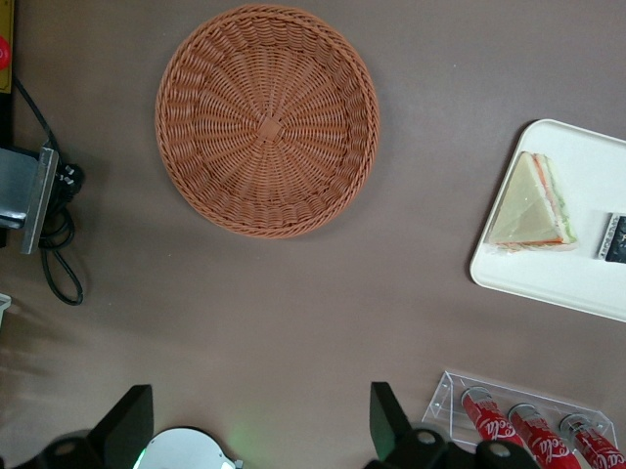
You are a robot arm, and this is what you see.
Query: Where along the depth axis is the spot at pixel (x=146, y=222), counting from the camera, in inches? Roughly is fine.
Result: 23 inches
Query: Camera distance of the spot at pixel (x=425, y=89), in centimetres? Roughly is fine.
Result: 53 centimetres
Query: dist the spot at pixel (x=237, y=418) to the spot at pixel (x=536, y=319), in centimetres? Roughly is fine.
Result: 55 centimetres
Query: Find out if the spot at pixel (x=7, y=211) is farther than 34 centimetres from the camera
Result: yes
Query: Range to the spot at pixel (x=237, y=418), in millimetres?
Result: 680 millimetres
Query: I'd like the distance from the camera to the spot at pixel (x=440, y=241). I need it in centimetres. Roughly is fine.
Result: 59 centimetres
